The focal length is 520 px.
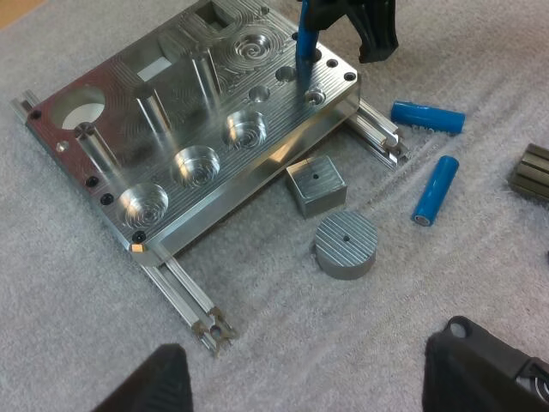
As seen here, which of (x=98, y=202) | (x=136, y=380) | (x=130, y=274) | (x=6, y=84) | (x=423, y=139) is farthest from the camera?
(x=6, y=84)

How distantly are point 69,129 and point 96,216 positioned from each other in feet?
0.26

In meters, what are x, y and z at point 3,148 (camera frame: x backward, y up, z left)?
(-0.517, 0.065, 0.276)

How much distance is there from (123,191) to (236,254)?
106 mm

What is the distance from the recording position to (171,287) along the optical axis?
1.356 feet

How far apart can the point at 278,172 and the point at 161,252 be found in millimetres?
122

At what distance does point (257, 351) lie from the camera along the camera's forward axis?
0.41 metres

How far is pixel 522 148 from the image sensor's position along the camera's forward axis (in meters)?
0.47

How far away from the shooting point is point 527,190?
434 millimetres

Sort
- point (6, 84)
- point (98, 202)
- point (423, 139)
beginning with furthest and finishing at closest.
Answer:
point (6, 84)
point (423, 139)
point (98, 202)

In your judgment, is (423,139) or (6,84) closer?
(423,139)

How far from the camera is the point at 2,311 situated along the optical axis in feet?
1.44

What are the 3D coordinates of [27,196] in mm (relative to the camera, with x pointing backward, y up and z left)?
(-489, 17, 240)

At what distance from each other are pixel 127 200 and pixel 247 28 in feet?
0.66

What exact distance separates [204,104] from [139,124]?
0.06 metres

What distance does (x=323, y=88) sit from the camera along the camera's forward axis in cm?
44.9

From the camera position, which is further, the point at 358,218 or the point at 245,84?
the point at 245,84

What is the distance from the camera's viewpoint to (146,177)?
1.383 feet

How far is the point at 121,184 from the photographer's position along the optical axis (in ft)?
1.38

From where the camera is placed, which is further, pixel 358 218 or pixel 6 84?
pixel 6 84

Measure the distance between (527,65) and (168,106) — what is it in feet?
1.14

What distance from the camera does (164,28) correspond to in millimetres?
497

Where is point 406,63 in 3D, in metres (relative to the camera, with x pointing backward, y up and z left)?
(-0.529, 0.152, -0.122)
